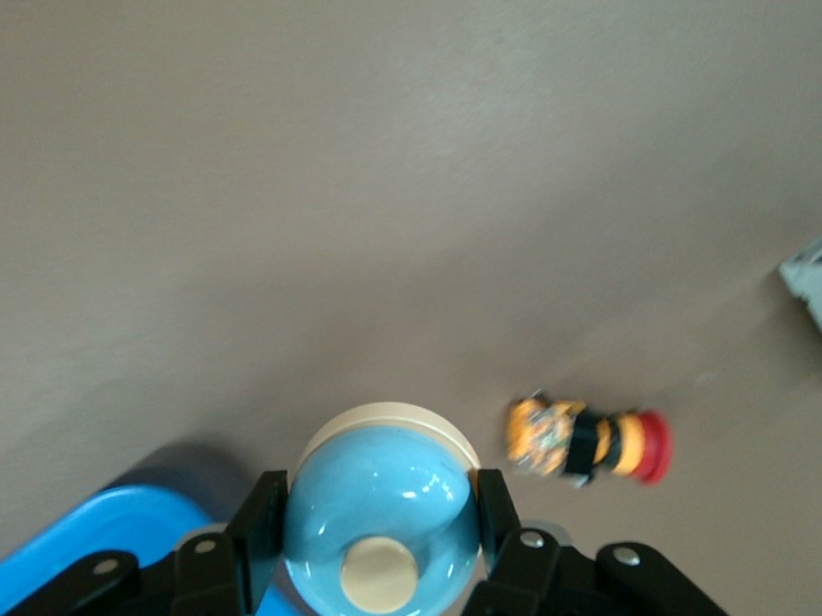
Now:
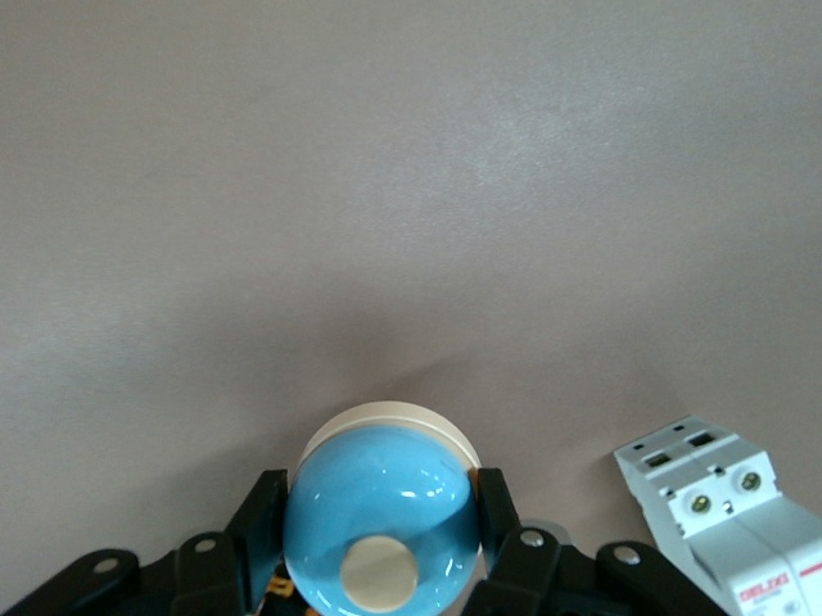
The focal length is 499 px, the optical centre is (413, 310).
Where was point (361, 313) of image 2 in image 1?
[588, 200]
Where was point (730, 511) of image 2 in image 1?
out of view
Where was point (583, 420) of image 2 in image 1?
[754, 245]
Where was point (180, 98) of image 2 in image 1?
[434, 63]
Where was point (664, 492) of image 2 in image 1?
out of view
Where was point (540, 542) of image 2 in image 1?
on the gripper
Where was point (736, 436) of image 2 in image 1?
out of view
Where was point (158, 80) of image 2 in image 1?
[416, 52]
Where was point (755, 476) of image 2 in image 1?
out of view
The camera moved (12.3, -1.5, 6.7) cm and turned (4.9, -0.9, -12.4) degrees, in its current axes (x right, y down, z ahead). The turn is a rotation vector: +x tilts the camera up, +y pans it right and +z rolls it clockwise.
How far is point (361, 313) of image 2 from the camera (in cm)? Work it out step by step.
Same point in image 1: (588, 200)
Lens distortion: small
Corrected for the turn = (588, 200) rotated by (-4.9, 0.9, 12.4) degrees = (610, 284)
Parallax in x = 610 - 361 = 249 px
Pixels from centre = 610 - 413 = 197 px
Depth = (focal length * move right - pixels from centre * move ahead) / parallax = (499 * 12.3 - 197 * 6.7) / 249 = (6137.7 - 1319.9) / 249 = 4817.8 / 249 = 19.3 cm
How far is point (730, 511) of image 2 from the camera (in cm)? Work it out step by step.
Same point in image 1: out of view, so can't triangulate
Estimated depth ≈ 16.0 cm
